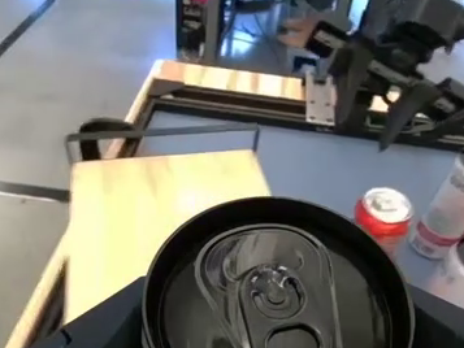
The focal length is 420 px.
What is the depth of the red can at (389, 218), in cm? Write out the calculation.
Physical size ≈ 6.4 cm
Endpoints: (365, 194), (406, 234)
Apparent size = √((406 - 365)² + (234 - 194)²) = 57 px
Depth = focal length · physical size / apparent size = 420 · 6.4 / 57 = 47.2 cm
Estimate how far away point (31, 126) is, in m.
2.05
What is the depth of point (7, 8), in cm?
301.2
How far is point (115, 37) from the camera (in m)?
2.86
